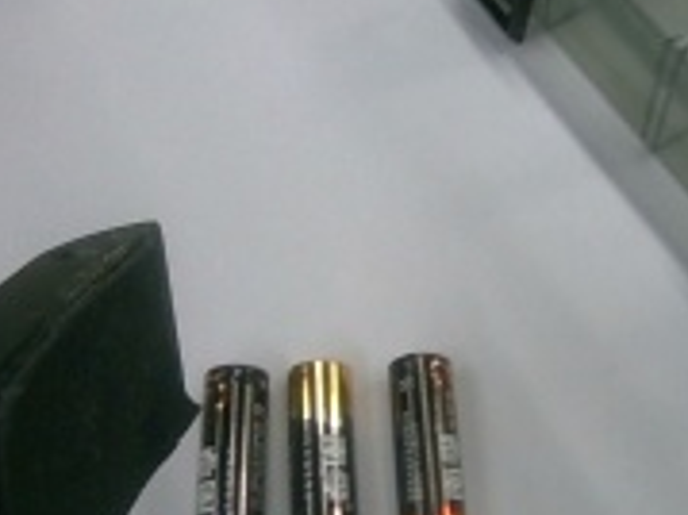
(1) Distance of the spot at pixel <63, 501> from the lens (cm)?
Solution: approx. 7.5 centimeters
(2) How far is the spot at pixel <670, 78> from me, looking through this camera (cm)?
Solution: approx. 17.4 centimeters
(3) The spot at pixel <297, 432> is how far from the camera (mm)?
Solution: approx. 179 millimeters
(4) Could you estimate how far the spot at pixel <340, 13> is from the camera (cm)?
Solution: approx. 24.1 centimeters
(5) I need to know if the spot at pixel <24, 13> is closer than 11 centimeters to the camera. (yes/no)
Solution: no
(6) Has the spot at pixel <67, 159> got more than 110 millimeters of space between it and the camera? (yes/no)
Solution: yes
